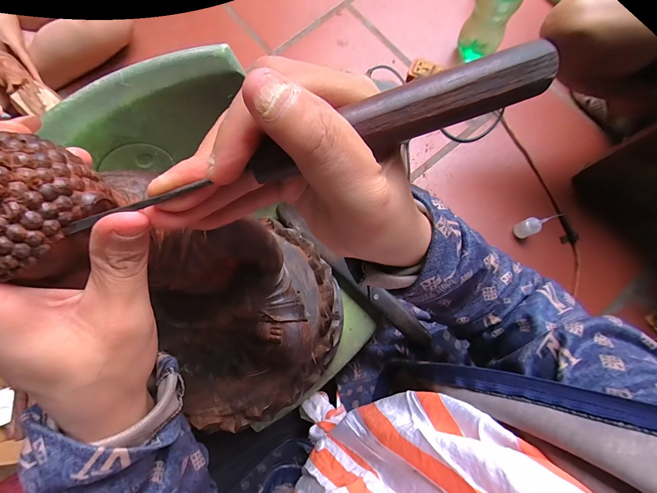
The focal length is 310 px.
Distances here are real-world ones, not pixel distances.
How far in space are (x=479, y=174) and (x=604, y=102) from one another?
0.251 m

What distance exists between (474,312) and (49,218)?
26.8cm

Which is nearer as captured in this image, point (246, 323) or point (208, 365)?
point (246, 323)

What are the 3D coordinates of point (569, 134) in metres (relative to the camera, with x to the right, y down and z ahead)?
(0.543, -0.252, 0.690)

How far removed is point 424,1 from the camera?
2.635 feet

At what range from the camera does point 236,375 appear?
30.6 centimetres

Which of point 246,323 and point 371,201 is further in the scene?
point 246,323

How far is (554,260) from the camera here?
69.9 centimetres

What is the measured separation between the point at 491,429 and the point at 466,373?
49 mm

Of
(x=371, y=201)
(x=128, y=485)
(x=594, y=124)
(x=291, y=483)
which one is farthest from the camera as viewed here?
(x=594, y=124)

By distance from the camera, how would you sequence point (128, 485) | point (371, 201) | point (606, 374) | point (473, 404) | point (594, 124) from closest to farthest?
point (371, 201) < point (128, 485) < point (606, 374) < point (473, 404) < point (594, 124)

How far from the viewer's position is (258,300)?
263 millimetres

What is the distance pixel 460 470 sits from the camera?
0.189m

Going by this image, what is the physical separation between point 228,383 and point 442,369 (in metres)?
0.205

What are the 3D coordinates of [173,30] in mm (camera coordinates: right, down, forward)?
(-406, -565, 802)

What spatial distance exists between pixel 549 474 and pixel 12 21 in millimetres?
1157

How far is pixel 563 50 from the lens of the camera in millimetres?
472

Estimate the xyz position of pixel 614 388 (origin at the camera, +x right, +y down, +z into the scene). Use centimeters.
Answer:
(17.9, 8.9, 19.2)

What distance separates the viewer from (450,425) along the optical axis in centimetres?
23.5

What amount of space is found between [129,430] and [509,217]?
761 millimetres

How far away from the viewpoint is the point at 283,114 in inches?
3.56

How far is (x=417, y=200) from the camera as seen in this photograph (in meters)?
0.179

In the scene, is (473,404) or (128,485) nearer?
(128,485)
